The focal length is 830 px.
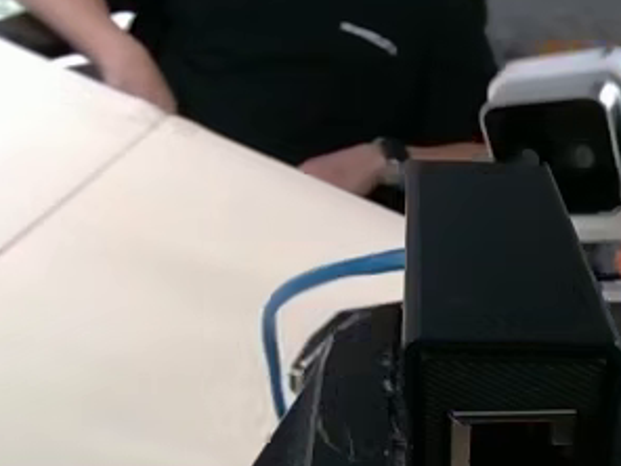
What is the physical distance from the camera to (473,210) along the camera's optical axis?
0.100m

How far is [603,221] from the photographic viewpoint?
0.270 m

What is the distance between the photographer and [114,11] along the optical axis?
3.734 feet

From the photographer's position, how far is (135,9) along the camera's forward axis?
3.823ft

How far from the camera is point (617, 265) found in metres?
0.275

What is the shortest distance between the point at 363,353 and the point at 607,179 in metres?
0.202

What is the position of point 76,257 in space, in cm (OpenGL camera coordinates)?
(-13.5, -1.5, -50.1)

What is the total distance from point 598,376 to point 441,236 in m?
0.028

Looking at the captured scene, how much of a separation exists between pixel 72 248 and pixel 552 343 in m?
0.463

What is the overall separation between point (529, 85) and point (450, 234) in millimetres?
182

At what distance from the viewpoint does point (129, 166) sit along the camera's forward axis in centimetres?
64.0

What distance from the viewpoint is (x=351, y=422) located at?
0.222 feet

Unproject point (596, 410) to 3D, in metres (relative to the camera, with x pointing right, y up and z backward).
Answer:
(0.026, -0.016, -0.073)

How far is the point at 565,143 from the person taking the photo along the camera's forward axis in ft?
0.854

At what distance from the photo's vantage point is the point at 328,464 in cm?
6.3

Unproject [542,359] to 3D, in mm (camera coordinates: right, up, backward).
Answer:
(21, -11, -72)
